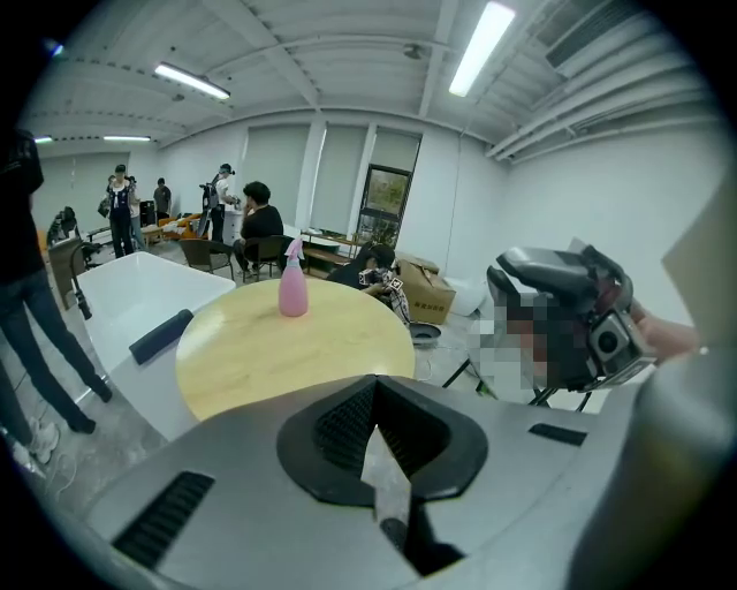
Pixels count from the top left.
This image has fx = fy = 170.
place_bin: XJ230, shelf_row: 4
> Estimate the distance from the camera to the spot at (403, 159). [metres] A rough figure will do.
2.4 m
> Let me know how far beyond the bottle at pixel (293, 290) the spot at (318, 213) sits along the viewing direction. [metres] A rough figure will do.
2.4 m
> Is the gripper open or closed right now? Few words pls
Partly open
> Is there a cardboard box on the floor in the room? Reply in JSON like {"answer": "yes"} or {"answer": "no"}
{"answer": "yes"}
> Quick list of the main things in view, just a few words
spray bottle, round table, chairs, people, cardboard box, ceiling lights
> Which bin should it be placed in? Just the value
XJ230
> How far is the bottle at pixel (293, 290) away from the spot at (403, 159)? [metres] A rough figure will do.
3.0 m
